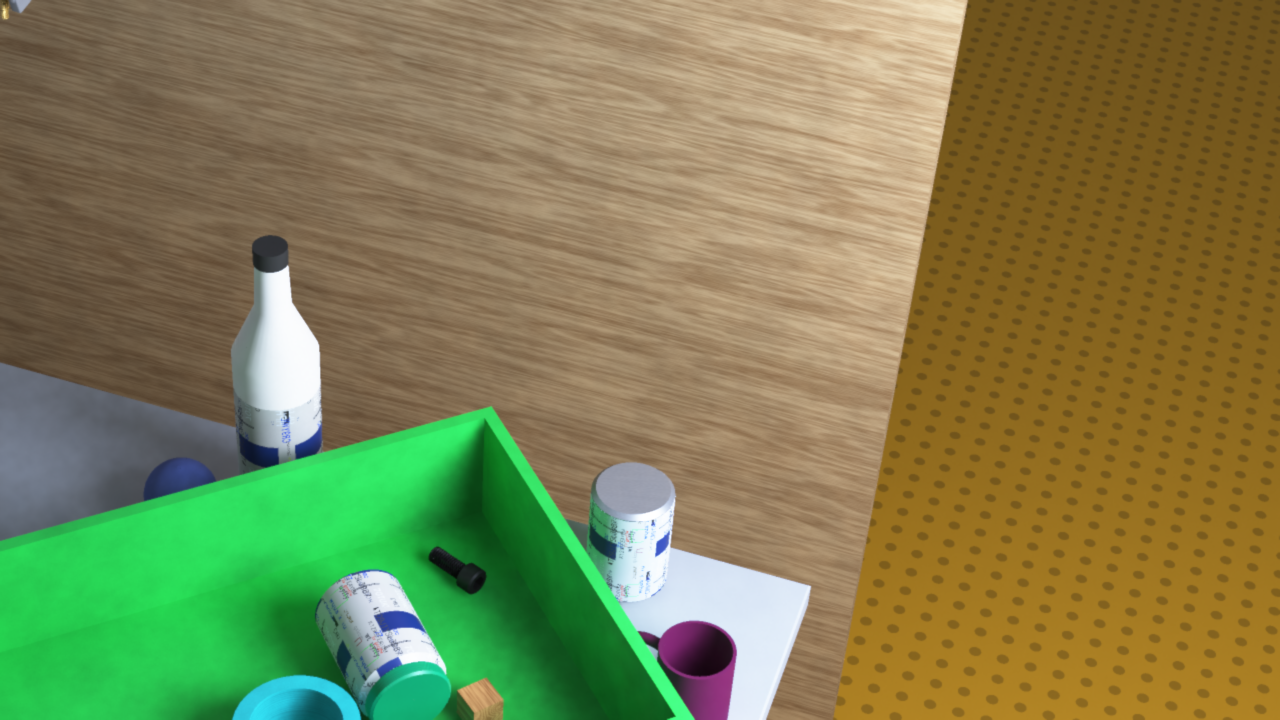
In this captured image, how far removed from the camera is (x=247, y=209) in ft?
7.793

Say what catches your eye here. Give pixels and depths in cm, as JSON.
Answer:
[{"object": "jar", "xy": [382, 648], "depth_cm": 184.9}, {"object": "cube", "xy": [479, 702], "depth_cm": 187.5}]

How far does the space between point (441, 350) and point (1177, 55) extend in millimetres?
2125

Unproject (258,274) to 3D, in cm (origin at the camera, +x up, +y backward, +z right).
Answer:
(7.2, -189.0, -32.0)

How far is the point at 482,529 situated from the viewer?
2069mm

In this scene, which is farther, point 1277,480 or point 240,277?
point 1277,480

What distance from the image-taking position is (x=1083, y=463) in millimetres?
3233

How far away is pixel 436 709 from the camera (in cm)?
187.4

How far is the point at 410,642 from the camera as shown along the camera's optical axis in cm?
185.7

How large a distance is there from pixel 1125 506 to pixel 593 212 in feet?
4.068

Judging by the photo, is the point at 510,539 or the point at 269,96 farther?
the point at 269,96

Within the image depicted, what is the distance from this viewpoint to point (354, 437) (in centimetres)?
253.9

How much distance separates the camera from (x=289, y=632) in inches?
77.07

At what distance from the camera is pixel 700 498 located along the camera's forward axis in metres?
2.430

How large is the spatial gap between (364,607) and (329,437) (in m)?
0.691

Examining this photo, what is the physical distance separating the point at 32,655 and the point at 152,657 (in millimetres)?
101

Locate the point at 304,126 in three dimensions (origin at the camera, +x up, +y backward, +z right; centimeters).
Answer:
(23.7, -228.1, -34.0)

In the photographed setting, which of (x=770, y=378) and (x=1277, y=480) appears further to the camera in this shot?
(x=1277, y=480)
